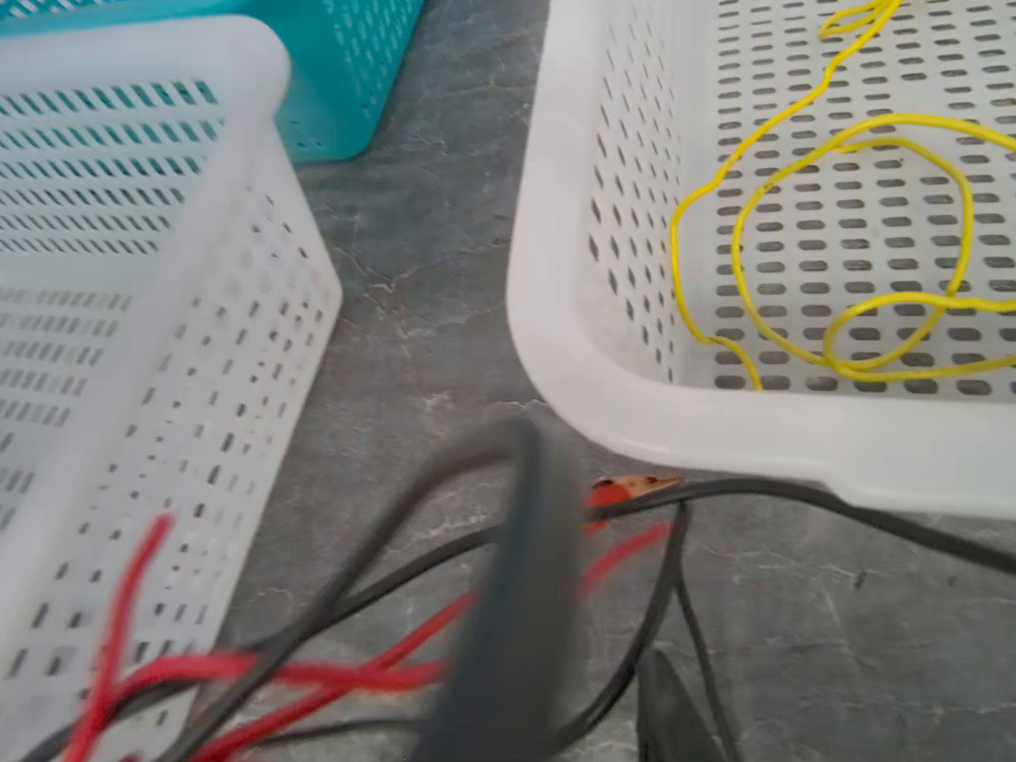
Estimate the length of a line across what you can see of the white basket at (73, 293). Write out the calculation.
Physical span ≈ 22.3 cm
Edge pixels: (73, 33), (73, 714)
Apparent span = 714 − 33 = 681 px
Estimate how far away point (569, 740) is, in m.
0.17
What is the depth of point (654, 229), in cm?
17.7
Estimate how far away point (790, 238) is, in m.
0.21
